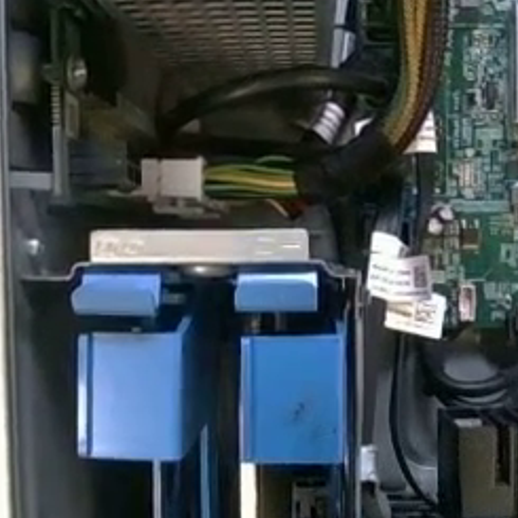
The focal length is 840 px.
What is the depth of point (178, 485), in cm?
20.3
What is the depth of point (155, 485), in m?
0.20
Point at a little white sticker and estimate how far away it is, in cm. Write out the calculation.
Pixel: (409, 318)
Edge pixels: (388, 309), (443, 318)
Size in pixels = sqrt((443 - 388)^2 + (318 - 309)^2) = 56 px
Real size: about 1.7 cm
Distance from the camera = focal length * real size / size in pixels = 840 * 1.7 / 56 = 25.5 cm
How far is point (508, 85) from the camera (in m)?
0.30
